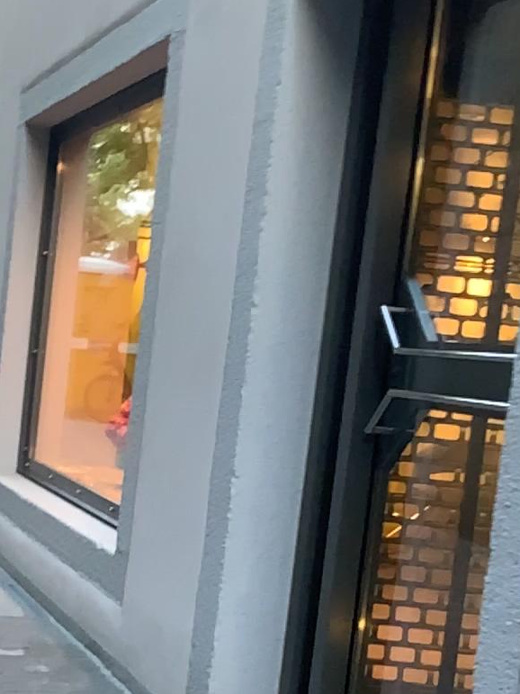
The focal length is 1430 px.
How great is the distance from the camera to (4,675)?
429cm

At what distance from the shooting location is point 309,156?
3755 mm

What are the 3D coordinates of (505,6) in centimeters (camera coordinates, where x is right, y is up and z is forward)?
(70, 97, 422)

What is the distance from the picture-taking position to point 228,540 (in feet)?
12.5

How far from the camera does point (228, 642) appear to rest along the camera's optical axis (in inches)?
147

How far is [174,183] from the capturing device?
4527 mm

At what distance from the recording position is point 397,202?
3645 millimetres

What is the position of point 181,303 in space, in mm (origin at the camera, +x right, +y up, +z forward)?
(-240, 128, 4347)

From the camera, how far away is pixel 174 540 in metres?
4.14

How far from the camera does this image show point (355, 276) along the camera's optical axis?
3.73 meters

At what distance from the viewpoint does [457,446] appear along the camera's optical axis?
12.5ft

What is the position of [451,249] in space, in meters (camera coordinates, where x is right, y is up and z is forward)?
(0.53, 0.26, 4.03)
